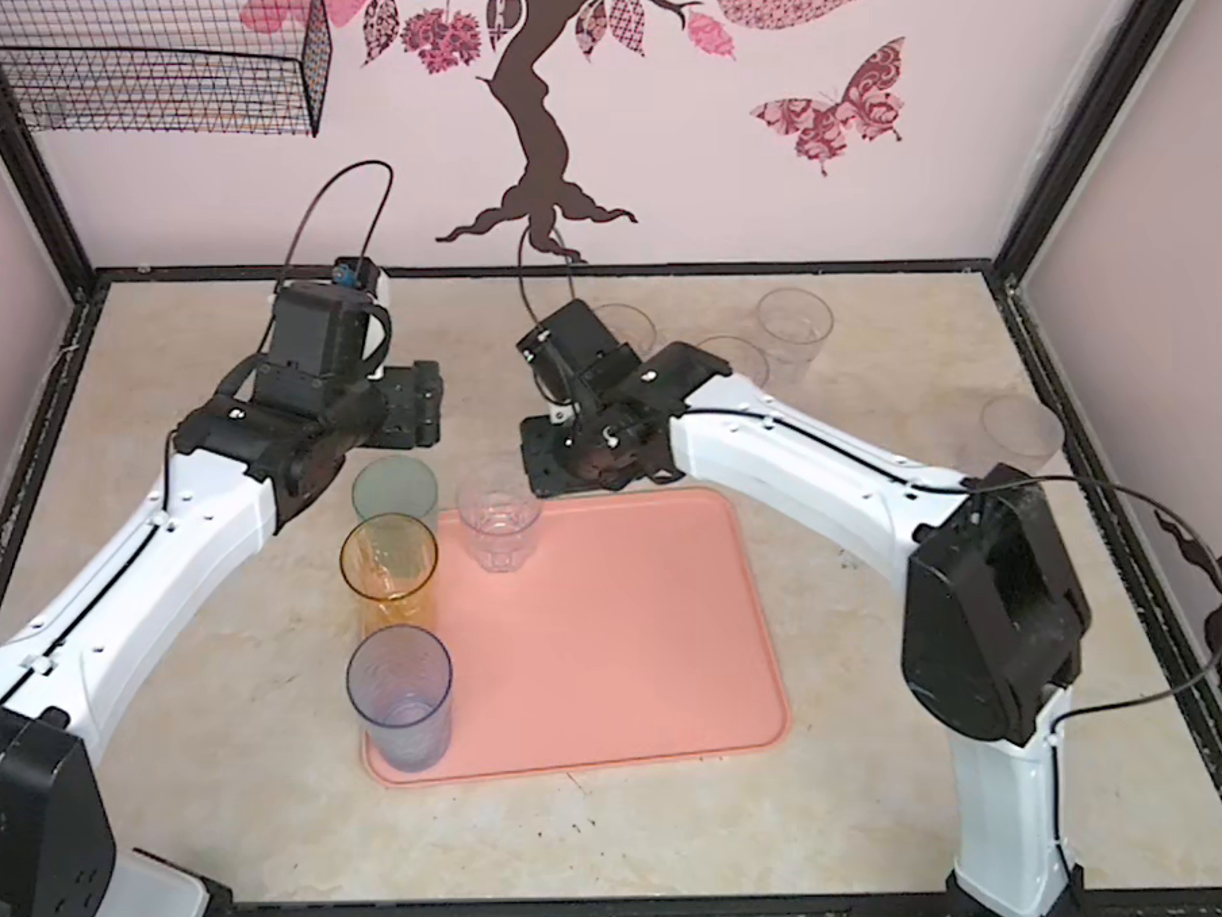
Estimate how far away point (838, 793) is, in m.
0.847
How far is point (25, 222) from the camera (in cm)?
114.8
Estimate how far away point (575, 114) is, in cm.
112.3
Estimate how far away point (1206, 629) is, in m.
0.960
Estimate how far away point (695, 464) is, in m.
0.647
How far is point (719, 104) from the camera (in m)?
1.107
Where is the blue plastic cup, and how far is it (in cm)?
(400, 675), 80.3 cm
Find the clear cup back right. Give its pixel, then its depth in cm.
(787, 329), 112.7 cm
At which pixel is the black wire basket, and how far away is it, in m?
(16, 29), 0.961 m
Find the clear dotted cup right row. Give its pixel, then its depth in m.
(1023, 429), 1.007 m
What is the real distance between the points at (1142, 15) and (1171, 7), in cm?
2.4
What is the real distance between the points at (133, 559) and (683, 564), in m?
0.598
